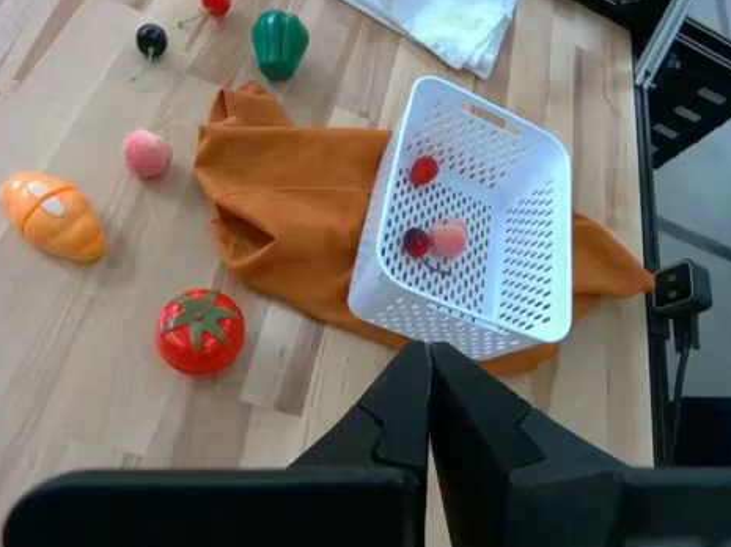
| object width the red tomato at pixel [200, 324] | 2.0 inches |
| Distance (the green pepper at pixel [280, 36], the white basket at pixel [517, 173]) | 9.4 inches |
